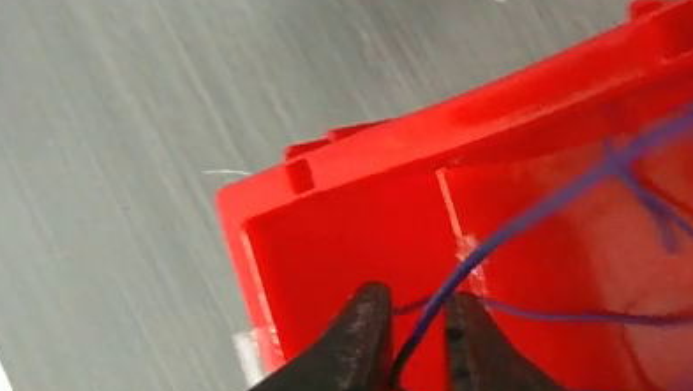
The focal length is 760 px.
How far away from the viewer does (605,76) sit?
115 mm

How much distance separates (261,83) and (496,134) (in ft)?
0.554

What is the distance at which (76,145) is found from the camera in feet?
1.297

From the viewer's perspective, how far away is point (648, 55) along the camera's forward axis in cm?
10.9

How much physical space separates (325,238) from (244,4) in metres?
0.127

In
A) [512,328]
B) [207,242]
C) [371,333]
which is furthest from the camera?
[207,242]

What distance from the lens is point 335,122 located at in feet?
0.876

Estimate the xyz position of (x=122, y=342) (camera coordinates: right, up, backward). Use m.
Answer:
(-0.116, -0.077, -0.411)

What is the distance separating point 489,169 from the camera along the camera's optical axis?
0.696 feet

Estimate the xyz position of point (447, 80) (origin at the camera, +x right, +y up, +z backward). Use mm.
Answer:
(31, 35, -230)

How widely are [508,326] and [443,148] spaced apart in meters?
0.096

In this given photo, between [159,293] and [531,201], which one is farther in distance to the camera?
[159,293]

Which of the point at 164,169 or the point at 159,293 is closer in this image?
the point at 164,169

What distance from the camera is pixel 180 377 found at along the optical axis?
37.9 cm

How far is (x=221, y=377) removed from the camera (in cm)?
35.3

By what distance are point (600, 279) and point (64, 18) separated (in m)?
0.288

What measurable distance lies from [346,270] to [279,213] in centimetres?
2.4

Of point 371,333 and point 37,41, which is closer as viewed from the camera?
point 371,333

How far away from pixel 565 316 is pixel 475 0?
93 millimetres

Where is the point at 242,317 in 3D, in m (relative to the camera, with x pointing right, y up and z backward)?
(-0.043, -0.052, -0.331)

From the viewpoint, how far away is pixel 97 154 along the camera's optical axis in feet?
1.257

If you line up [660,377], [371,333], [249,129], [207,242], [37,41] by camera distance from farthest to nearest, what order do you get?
[37,41]
[207,242]
[249,129]
[660,377]
[371,333]

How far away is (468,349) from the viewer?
0.344ft
